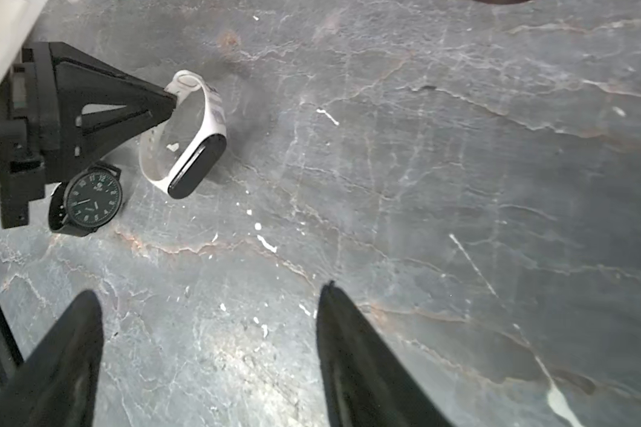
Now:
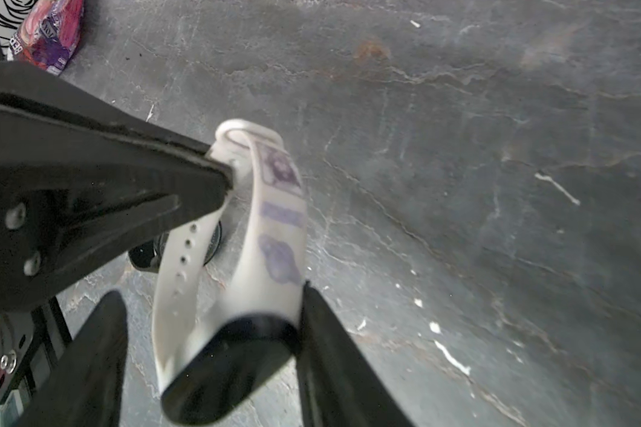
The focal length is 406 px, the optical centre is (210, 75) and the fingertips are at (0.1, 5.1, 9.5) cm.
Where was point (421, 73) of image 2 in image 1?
[257, 53]
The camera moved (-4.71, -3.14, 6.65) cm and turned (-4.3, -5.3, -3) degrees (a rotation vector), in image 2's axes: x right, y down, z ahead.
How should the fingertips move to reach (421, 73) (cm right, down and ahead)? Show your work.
In image 1: (257, 53)
Lens distortion: small
With the camera's turn undone = (257, 53) rotated by (4.3, 5.3, 3) degrees = (298, 25)
Shift in x = 298 - 421 = -123 px
Pixels from centre = 298 - 210 = 88 px
Depth = (focal length · move right - pixels from centre · move ahead) / shift = (406 · (-4.71) - 88 · 6.65) / (-123) = (-1912.26 - 585.2) / (-123) = -2497.46 / (-123) = 20.3 cm
Right of the camera = (x - centre x) · depth / focal length = (421 - 210) · 20.3 / 406 = 10.6 cm
Down from the camera = (y - centre y) · depth / focal length = (73 - 75) · 20.3 / 406 = -0.1 cm
From the fingertips = (right, down, depth) - fingertips = (10.6, -0.1, 20.3) - (0.1, 5.1, 9.5) = (10.5, -5.2, 10.8) cm
Would the fingertips close on that exact spot? no
